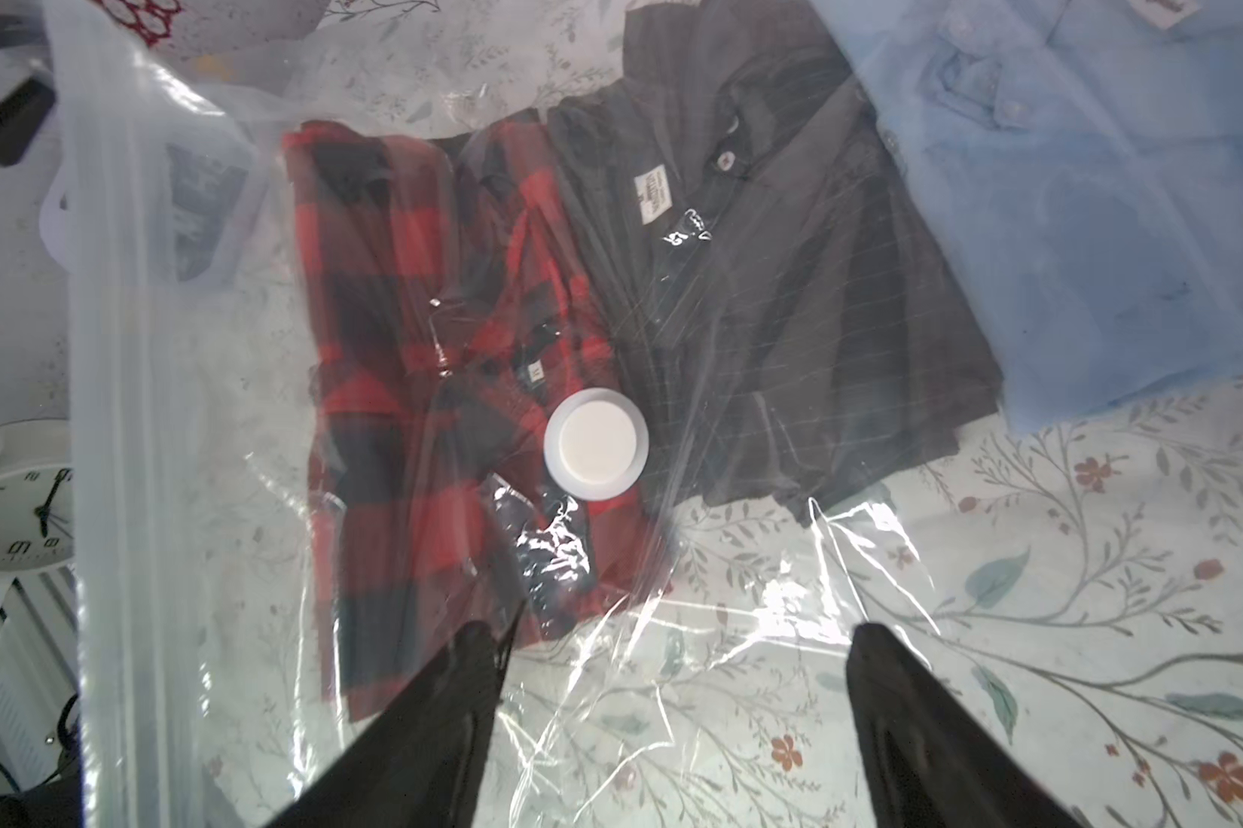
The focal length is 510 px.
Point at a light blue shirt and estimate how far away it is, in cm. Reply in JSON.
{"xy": [1131, 198], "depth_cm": 23.6}
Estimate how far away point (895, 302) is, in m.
0.259
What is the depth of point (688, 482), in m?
0.284
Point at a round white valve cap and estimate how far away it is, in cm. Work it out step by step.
Position in the image: (596, 442)
Edge pixels: (543, 444), (648, 444)
Span in the image = 648 - 543 = 105 px
Real span ≈ 5.3 cm
Distance from the camera = focal length * real span / span in the image = 510 * 5.3 / 105 = 25.7 cm
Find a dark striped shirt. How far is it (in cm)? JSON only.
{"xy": [802, 300], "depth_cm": 27.1}
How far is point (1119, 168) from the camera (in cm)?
24.2
